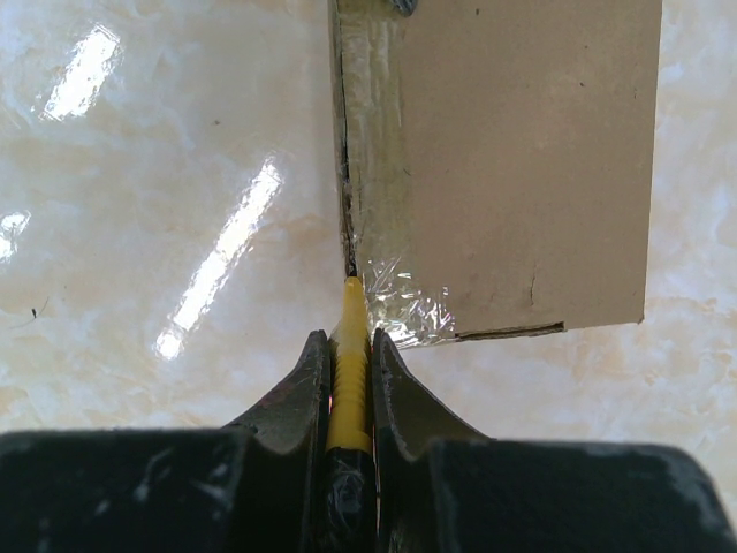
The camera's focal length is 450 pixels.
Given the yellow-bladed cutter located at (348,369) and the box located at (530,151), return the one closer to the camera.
the yellow-bladed cutter
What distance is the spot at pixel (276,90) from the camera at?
roughly 7.8 in
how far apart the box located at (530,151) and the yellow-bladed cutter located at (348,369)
roughly 4.9 in
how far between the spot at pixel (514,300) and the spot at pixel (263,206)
roughly 4.7 in
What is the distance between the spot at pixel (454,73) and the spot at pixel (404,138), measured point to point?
roughly 1.3 in
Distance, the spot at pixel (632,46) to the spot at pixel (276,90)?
roughly 5.8 in
